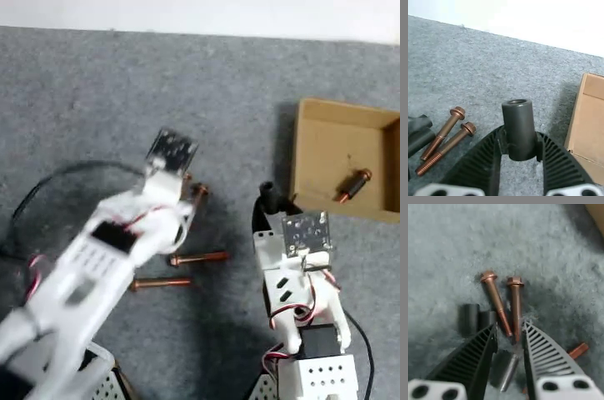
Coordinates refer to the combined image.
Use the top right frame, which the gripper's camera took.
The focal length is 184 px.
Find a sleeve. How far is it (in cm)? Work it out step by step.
Location: (517, 123)
Edge pixels: (516, 99), (524, 160)
Span in the image = √((524 - 516)² + (160 - 99)²) = 62 px
Actual span ≈ 3.7 cm
Depth = focal length · actual span / span in the image = 184 · 3.7 / 62 = 11.0 cm
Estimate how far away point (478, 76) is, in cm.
31.6
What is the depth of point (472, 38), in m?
0.42
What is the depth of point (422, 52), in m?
0.35
